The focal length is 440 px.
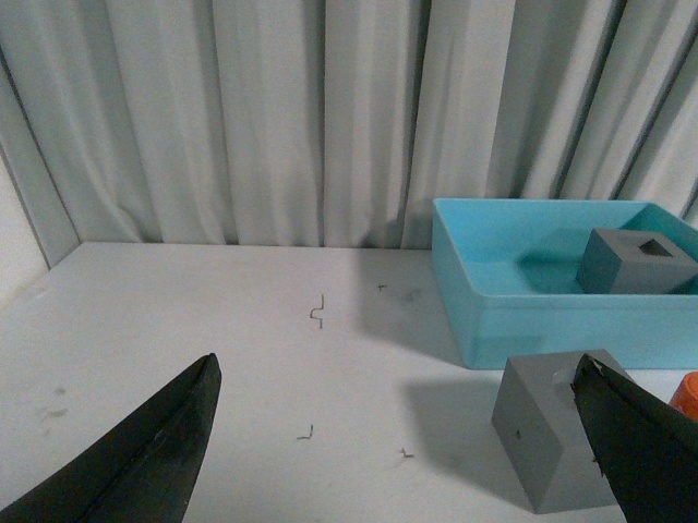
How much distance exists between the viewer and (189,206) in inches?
24.93

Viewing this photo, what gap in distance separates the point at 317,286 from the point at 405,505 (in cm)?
31.2

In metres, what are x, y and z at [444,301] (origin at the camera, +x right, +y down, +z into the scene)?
(0.118, 0.042, 0.539)

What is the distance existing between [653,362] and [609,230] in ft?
0.612

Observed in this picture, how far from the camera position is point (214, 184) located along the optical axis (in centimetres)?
62.3

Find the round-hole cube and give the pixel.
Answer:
(558,447)

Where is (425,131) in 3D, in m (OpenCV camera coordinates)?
(0.100, -0.177, 0.563)

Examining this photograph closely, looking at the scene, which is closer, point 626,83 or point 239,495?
point 239,495

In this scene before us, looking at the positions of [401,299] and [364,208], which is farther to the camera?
[364,208]

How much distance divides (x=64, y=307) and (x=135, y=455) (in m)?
0.568

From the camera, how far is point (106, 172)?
609 mm

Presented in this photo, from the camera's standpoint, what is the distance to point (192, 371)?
8.9 centimetres

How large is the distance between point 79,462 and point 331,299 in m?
0.498

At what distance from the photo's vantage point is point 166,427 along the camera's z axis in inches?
2.96

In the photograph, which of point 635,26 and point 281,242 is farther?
point 281,242

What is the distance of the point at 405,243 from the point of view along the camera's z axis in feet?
2.203

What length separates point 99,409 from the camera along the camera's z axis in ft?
1.337

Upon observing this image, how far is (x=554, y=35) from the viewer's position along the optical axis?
20.42 inches
